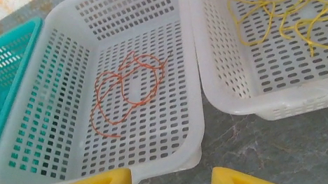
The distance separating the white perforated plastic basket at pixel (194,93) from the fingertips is 158mm.
